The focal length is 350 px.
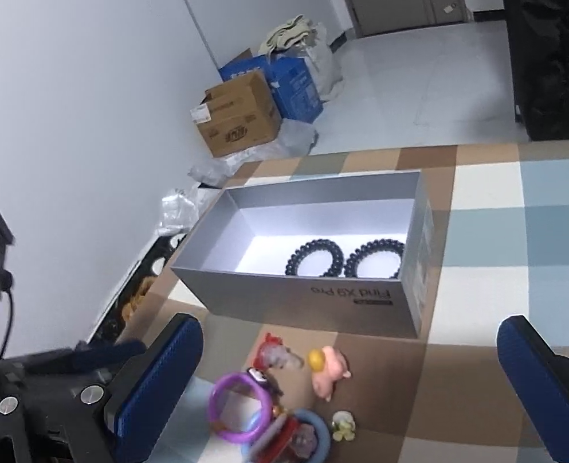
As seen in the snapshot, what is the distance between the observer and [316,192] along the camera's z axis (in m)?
0.28

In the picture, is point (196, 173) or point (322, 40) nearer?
point (196, 173)

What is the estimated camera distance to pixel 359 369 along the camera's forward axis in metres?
0.21

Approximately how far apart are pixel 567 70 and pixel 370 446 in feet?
1.51

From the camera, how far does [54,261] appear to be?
2.840ft

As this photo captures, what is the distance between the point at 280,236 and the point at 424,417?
209 mm

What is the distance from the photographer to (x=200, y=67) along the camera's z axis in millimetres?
1263

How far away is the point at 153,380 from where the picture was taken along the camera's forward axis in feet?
0.26

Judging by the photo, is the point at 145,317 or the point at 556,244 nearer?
the point at 556,244

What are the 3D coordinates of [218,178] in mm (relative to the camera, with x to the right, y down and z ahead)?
(-234, -181, 1219)

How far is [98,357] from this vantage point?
0.682 ft

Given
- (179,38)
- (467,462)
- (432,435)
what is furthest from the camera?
(179,38)

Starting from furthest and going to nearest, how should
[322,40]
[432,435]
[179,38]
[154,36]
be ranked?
[322,40], [179,38], [154,36], [432,435]

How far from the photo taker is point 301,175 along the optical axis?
1.317 ft

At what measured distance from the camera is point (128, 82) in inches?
40.00

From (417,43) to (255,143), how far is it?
131.1 centimetres

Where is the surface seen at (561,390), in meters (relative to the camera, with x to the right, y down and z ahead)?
(0.060, 0.038, 0.056)

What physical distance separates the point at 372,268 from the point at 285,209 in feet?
0.30

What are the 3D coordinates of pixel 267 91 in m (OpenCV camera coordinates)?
(-0.074, -0.493, 1.193)

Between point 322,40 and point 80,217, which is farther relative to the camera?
point 322,40

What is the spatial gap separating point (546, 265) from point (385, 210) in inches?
4.99

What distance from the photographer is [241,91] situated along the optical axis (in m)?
1.08

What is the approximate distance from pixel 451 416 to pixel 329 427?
7.0 centimetres
